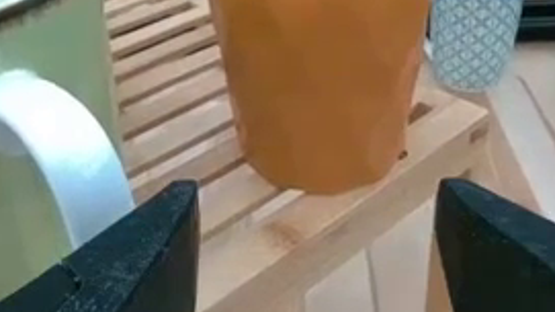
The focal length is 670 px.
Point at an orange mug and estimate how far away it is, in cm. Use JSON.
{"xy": [318, 74], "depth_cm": 23.4}
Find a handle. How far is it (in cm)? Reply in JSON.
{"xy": [35, 122], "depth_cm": 13.4}
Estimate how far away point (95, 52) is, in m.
0.18
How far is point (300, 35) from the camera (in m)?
0.23
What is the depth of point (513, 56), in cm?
72.2
